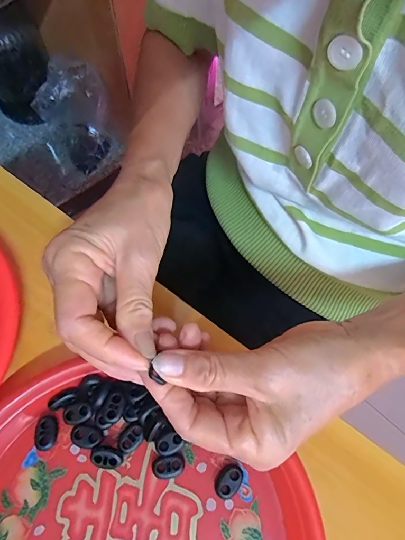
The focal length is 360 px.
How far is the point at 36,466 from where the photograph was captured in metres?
0.25

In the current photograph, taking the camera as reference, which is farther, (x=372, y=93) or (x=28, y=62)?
(x=28, y=62)

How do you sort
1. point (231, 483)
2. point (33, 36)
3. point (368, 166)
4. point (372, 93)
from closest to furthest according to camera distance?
1. point (372, 93)
2. point (368, 166)
3. point (231, 483)
4. point (33, 36)

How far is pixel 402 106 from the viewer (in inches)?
7.21

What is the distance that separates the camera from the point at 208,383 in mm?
189

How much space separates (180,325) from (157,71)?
226mm

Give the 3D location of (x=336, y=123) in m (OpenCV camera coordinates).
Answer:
(0.082, -0.090, 0.220)

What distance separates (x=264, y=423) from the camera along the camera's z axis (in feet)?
0.61

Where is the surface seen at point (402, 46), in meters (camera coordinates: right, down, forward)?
(0.094, -0.106, 0.169)

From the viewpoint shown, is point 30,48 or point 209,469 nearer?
point 209,469

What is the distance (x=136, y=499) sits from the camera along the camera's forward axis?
0.791 feet

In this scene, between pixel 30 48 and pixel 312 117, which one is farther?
pixel 30 48

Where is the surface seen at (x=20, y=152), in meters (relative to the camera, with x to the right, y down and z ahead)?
(-0.464, -0.301, 0.917)

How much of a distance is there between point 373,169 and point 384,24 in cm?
7.5

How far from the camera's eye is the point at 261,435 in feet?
0.61

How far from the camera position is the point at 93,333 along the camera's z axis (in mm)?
183

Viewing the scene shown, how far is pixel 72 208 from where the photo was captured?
0.85 m

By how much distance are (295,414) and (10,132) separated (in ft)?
3.35

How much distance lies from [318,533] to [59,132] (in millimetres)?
969

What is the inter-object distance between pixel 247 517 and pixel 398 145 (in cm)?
24.9

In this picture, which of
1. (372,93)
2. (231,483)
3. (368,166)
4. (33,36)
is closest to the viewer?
(372,93)

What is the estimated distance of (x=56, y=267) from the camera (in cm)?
19.2

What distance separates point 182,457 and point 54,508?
0.290ft
